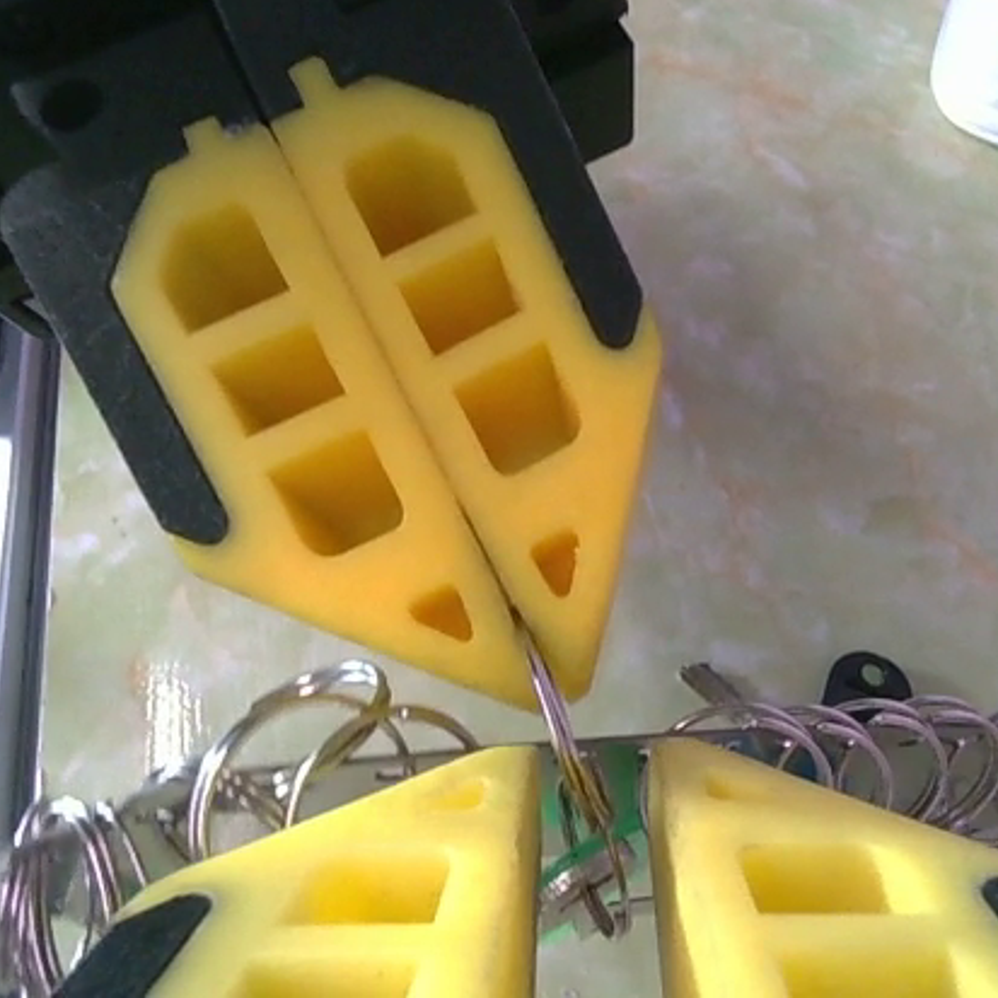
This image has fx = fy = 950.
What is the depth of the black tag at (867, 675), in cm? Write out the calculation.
True span ~ 1.9 cm
Edge pixels: (828, 679), (903, 673)
Apparent span = sqrt((903 - 828)**2 + (679 - 673)**2) = 75 px
Depth = focal length * true span / apparent span = 950 * 1.9 / 75 = 24.1 cm
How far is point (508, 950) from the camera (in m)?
0.065
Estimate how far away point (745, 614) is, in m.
0.259
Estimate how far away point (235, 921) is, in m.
0.061
